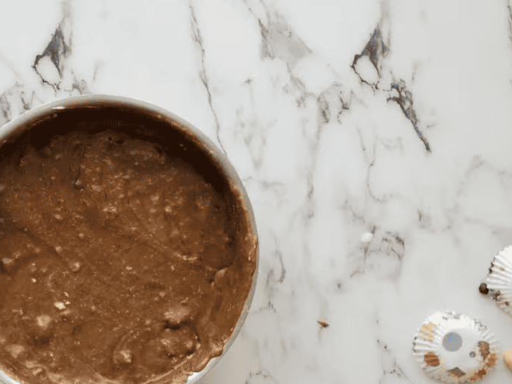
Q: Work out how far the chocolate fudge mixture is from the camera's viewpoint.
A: Around 24.0 inches.
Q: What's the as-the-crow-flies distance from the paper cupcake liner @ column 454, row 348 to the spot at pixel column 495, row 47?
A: That's roughly 7.9 inches.
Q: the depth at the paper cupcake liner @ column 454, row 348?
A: Approximately 25.5 inches.
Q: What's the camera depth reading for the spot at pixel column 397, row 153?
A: Around 26.0 inches.
